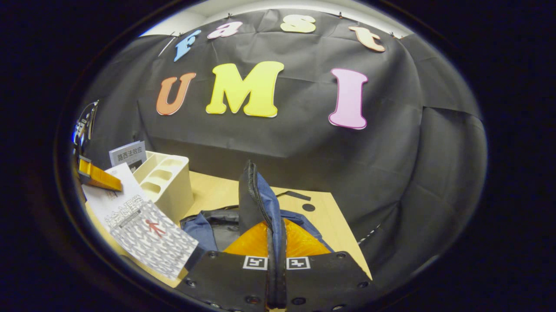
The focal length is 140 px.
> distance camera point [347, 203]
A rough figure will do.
That's 63 cm.
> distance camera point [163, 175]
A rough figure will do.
That's 35 cm.
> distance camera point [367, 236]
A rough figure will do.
That's 65 cm.
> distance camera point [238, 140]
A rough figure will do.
That's 60 cm.
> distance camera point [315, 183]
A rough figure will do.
That's 65 cm.
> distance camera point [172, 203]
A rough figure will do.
That's 31 cm.
